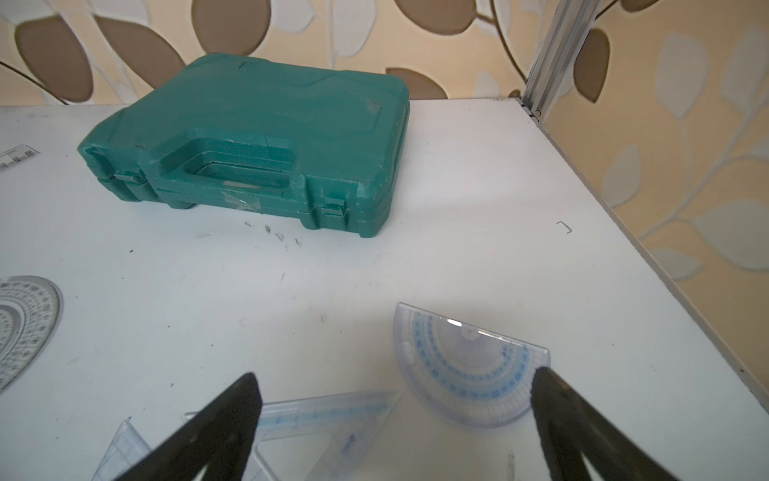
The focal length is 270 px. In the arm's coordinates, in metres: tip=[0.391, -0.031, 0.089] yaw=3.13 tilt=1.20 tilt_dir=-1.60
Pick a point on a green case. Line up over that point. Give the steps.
Green case: at (254, 134)
Where the gripper would land: (386, 430)
Error right in the picture ≈ -0.120 m
Error up in the picture ≈ 0.190 m
Picture right, in the arm's axes = (cos(yaw), sin(yaw)) = (cos(3.13), sin(3.13)) = (-1.000, 0.012)
Picture up, in the arm's axes = (-sin(yaw), cos(yaw)) = (-0.012, -1.000)
Move = error right × picture right + error up × picture up = -0.120 × (-1.000, 0.012) + 0.190 × (-0.012, -1.000) = (0.118, -0.191) m
Target = tip + move = (0.391, -0.031) + (0.118, -0.191) = (0.509, -0.222) m
Distance to move = √(0.118² + (-0.191)²) = 0.225 m
Already lined up (within 0.02 m)? 0.225 ≥ 0.02, so no
